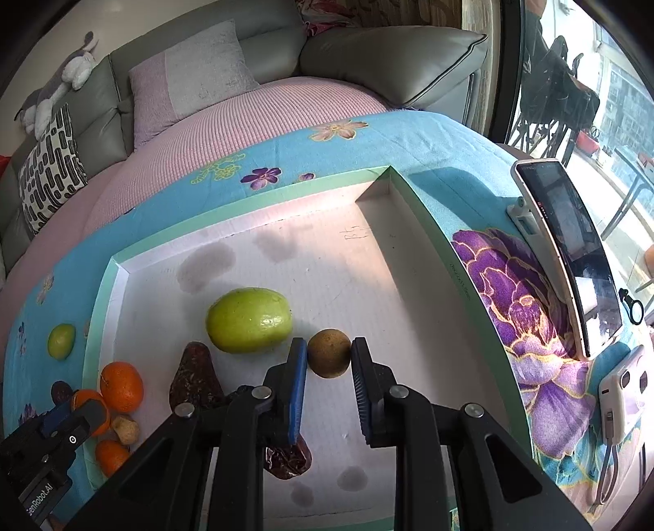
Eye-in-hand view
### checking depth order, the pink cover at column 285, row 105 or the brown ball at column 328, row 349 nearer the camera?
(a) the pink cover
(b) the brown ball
b

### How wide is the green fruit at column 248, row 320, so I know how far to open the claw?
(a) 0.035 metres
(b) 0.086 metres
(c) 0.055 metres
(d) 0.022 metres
a

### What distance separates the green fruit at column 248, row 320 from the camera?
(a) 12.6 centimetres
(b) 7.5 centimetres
a

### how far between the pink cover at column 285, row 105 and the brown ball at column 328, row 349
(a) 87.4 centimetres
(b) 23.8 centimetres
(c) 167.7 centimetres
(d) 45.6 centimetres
d

